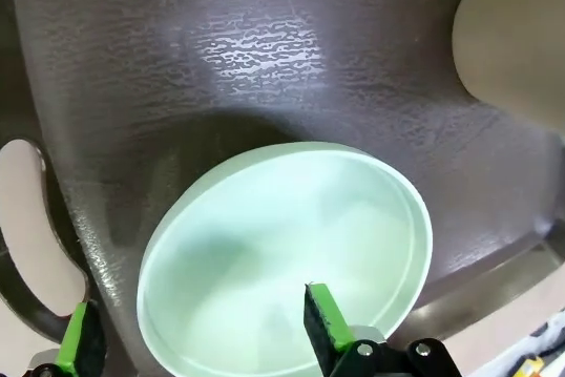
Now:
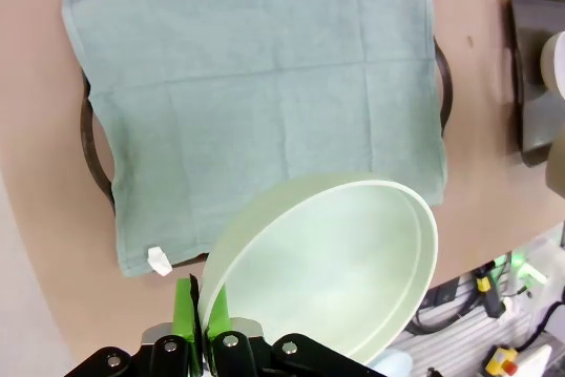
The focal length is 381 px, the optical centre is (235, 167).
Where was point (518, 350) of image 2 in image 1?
[542, 356]
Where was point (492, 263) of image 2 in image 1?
hidden
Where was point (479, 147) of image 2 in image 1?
out of view
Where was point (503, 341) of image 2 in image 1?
[531, 350]
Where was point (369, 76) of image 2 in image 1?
hidden
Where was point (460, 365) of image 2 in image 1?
out of view
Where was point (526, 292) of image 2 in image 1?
out of view
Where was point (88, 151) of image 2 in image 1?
out of view
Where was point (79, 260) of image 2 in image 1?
out of view
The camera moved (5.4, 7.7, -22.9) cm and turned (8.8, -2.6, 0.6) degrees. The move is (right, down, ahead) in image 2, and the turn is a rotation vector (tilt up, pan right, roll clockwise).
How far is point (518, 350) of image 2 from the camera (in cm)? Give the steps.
In image 1: (542, 356)
Lens distortion: too large to triangulate
Depth by eye ≈ 82.9 cm
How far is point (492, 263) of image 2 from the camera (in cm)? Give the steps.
In image 1: hidden, so can't triangulate
Depth by eye ≈ 67.4 cm
